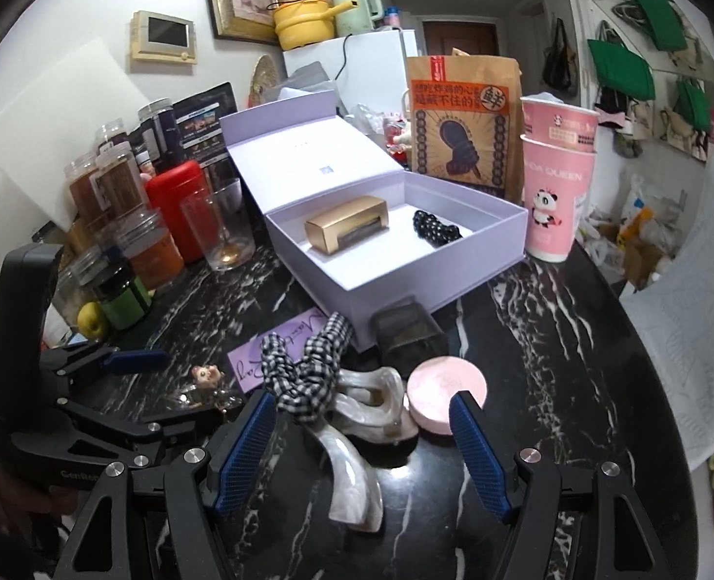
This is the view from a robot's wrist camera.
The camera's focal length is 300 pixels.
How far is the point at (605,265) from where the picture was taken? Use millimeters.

I'd say 1365 millimeters.

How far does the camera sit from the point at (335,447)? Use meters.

0.133 meters from the camera.

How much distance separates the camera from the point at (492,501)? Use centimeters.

Around 6.4 centimeters.

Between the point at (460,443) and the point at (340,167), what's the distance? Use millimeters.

The distance is about 408 millimeters.

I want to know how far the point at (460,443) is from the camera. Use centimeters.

The camera is 9.8 centimeters from the point at (460,443).

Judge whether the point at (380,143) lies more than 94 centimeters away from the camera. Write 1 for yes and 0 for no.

0

